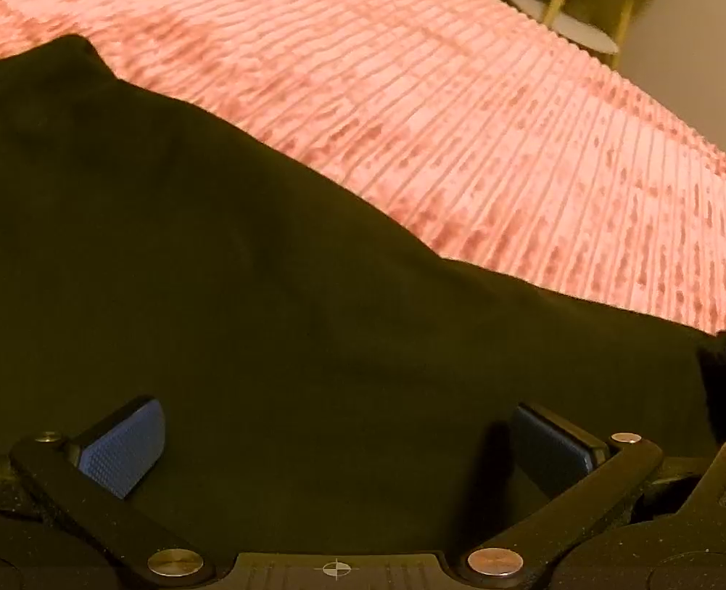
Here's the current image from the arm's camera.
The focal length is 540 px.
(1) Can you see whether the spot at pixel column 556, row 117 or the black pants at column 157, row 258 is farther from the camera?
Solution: the spot at pixel column 556, row 117
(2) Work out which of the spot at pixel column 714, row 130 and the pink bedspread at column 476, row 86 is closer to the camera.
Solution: the pink bedspread at column 476, row 86
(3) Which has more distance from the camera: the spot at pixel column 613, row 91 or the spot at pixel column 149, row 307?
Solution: the spot at pixel column 613, row 91
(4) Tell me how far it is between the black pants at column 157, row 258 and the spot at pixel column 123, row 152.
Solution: about 50 millimeters
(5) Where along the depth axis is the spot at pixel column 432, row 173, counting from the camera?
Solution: about 284 millimeters
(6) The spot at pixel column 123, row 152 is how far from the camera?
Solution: about 182 millimeters
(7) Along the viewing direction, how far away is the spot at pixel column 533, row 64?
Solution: about 443 millimeters
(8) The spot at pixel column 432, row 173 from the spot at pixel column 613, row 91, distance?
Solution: about 307 millimeters
